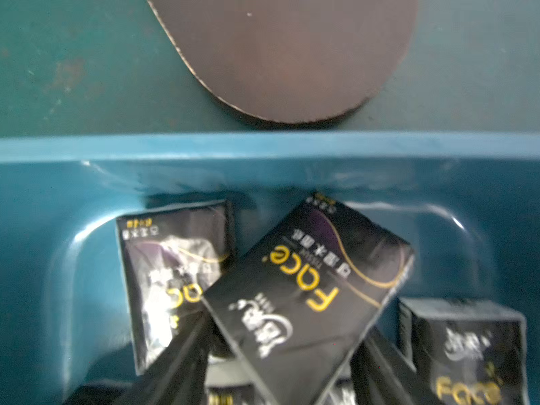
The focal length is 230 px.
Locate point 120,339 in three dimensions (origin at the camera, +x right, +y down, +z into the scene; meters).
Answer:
(-0.076, 0.064, 0.115)

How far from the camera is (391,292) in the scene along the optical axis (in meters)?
0.08

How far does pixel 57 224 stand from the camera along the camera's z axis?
10.1cm

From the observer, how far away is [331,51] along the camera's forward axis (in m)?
0.11

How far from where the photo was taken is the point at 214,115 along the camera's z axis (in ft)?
0.40

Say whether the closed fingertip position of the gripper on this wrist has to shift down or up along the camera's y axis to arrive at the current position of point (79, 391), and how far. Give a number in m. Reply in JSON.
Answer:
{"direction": "down", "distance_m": 0.035}

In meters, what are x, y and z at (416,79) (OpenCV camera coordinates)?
(0.082, -0.064, 0.127)

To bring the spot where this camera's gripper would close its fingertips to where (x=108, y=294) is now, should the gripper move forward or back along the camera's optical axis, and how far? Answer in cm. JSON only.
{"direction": "forward", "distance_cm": 1.9}

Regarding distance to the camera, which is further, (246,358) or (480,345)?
(480,345)

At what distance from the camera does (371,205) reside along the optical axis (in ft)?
0.39

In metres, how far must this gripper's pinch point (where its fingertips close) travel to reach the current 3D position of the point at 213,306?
0.03

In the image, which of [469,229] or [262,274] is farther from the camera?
[469,229]

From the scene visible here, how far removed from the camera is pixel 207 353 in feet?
0.28

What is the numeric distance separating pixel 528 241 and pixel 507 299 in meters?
0.03

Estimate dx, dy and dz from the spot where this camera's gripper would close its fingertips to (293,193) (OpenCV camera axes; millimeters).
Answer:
(11, -54, 15)

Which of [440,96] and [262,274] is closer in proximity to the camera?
[262,274]

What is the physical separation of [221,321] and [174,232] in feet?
0.13

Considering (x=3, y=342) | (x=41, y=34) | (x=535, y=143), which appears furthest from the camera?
(x=41, y=34)

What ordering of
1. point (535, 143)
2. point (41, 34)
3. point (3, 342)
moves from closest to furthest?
point (535, 143) < point (3, 342) < point (41, 34)

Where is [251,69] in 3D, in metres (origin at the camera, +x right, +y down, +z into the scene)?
(-0.009, -0.059, 0.108)

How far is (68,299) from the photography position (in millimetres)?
113

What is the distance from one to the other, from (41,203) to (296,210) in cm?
10.1

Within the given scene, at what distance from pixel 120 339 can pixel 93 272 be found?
34 mm

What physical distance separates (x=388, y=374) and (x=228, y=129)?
11.6 cm

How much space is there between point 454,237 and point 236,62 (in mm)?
141

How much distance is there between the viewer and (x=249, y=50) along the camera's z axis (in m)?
0.11

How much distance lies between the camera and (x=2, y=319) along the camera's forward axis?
0.295 feet
